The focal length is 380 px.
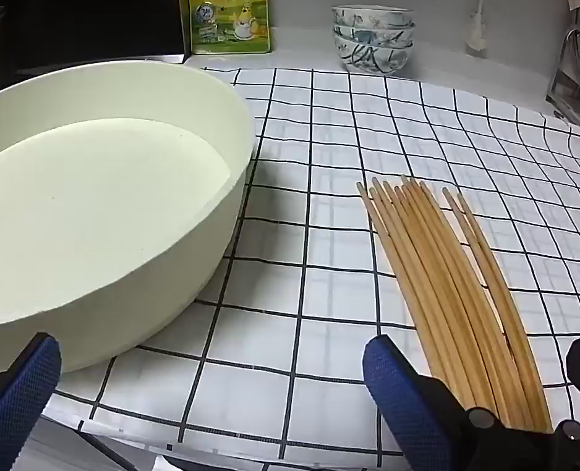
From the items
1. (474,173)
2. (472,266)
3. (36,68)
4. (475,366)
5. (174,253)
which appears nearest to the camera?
(174,253)

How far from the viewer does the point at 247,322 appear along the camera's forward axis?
0.211m

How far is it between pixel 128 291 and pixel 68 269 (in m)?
0.089

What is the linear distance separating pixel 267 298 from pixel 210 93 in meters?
0.162

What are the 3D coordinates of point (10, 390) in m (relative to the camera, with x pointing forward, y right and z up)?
(0.065, -0.063, -0.037)

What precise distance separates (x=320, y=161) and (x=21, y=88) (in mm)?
293

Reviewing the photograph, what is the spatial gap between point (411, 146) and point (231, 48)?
1.126ft

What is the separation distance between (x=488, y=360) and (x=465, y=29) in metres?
0.563

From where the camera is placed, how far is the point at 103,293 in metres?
0.125

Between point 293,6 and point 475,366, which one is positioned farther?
point 293,6

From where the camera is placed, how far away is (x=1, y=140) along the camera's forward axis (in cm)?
27.7

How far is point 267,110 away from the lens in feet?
1.305

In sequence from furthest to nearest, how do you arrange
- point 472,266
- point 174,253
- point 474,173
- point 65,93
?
point 474,173
point 65,93
point 472,266
point 174,253

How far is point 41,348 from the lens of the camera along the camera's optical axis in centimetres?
8.3

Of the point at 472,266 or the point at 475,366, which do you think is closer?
the point at 475,366

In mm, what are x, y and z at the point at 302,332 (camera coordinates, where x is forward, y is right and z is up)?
(209, 8, -55)

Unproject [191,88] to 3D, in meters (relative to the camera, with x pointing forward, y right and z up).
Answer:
(0.285, -0.077, 0.121)

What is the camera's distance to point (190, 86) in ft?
0.936

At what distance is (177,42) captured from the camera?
0.510m

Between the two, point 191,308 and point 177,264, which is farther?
point 191,308

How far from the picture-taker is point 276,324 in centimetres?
21.2

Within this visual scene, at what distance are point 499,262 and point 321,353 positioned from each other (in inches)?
6.60

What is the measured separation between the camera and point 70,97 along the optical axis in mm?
301
